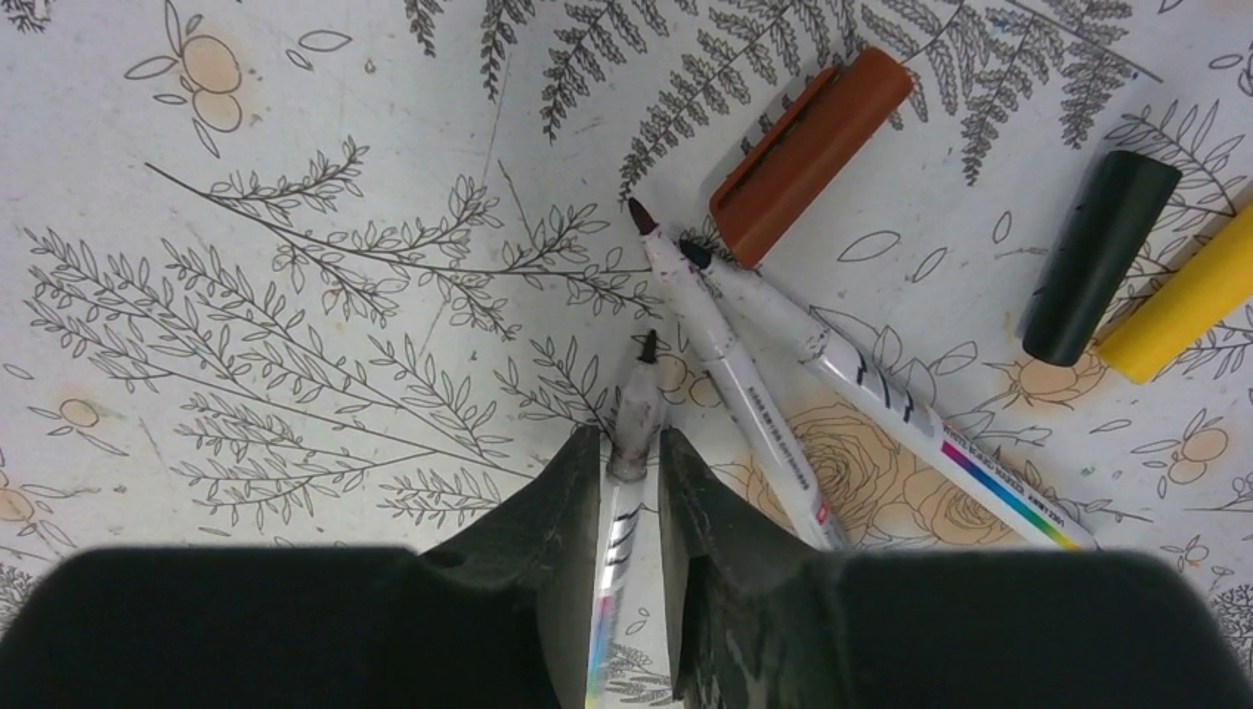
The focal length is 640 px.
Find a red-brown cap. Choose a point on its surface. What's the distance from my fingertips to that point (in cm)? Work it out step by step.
Where the fingertips would meet: at (628, 436), depth ≈ 14.9 cm
Red-brown cap: at (810, 155), depth ≈ 11.2 cm
Forward = object depth - fingertip depth = 11.2 - 14.9 = -3.7 cm
Right of the fingertips ≈ 3.2 cm
Down from the fingertips ≈ -5.4 cm
Distance = √(forward² + right² + down²) = √((-3.7)² + 3.2² + (-5.4)²) = 7.3 cm
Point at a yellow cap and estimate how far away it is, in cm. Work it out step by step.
Position in the image: (1182, 303)
Opposite edges: (1173, 276), (1216, 323)
Size in pixels = √((1216 - 1173)² + (323 - 276)²) = 64 px
Physical size ≈ 1.2 cm
Distance = focal length × physical size / size in pixels = 640 × 1.2 / 64 = 12.0 cm
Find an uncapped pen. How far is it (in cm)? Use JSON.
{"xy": [636, 406], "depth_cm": 14.5}
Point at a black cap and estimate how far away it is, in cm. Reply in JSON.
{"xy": [1100, 254], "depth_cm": 12.1}
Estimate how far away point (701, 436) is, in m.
0.151
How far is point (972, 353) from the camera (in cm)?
14.0
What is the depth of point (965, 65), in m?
0.113
